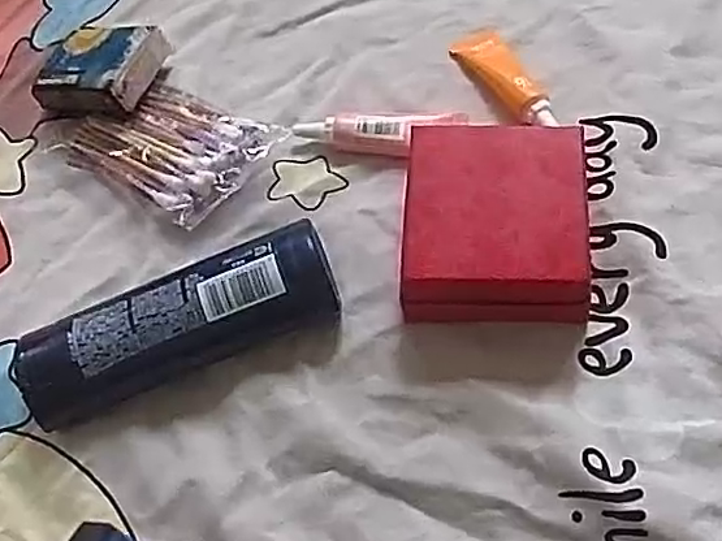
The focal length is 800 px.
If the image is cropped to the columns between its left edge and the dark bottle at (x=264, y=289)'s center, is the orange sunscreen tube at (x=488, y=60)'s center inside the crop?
no
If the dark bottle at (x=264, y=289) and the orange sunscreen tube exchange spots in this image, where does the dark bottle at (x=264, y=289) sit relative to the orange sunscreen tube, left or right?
right
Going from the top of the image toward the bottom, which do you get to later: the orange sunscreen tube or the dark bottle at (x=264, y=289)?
the dark bottle
